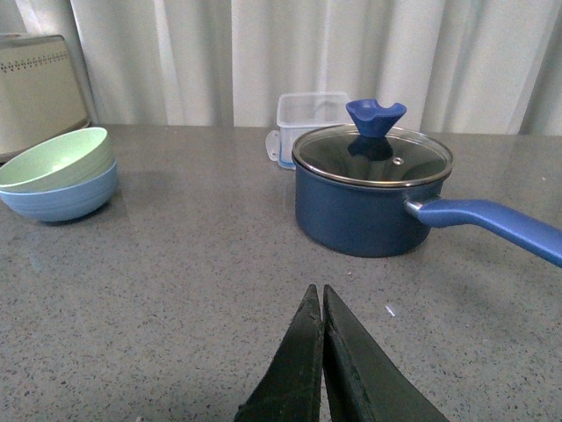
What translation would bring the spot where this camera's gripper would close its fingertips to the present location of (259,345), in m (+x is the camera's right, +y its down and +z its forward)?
(-0.025, 0.076, 0.166)

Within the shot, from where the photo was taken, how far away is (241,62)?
2.231 feet

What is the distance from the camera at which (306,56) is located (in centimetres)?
67.9

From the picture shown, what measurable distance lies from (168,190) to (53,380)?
29.0 centimetres

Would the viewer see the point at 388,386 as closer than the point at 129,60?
Yes

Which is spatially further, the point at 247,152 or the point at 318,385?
the point at 247,152

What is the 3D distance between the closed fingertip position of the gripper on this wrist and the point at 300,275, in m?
0.237

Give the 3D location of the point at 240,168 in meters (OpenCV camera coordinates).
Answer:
(-0.066, -0.075, 0.558)

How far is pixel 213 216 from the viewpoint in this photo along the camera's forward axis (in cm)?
42.9

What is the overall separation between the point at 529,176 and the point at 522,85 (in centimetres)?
23.3

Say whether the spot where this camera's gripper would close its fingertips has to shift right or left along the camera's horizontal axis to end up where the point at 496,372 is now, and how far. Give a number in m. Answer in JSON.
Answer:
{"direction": "right", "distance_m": 0.145}

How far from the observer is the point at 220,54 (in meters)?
0.697

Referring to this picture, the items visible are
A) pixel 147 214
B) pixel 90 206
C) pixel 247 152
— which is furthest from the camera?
pixel 247 152

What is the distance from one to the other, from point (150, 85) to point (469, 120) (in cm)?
66.3

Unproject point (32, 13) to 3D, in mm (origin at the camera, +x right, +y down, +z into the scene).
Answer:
(-466, -378, 651)

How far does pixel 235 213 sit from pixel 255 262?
0.339ft

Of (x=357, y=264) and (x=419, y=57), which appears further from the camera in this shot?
(x=419, y=57)

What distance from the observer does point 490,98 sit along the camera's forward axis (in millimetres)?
676

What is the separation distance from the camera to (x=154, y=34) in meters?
0.670

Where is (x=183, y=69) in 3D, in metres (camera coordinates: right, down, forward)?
(-0.194, -0.290, 0.691)

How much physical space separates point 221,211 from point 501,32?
0.592 metres

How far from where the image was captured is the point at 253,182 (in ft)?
1.684

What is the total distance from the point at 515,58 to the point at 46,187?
77.1 centimetres

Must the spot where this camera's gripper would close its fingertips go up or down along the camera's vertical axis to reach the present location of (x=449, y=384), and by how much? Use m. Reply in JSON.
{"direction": "down", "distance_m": 0.093}

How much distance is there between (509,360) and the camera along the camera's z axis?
25.3cm

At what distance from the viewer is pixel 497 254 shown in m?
0.360

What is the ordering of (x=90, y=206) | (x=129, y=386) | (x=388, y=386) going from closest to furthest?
(x=388, y=386)
(x=129, y=386)
(x=90, y=206)
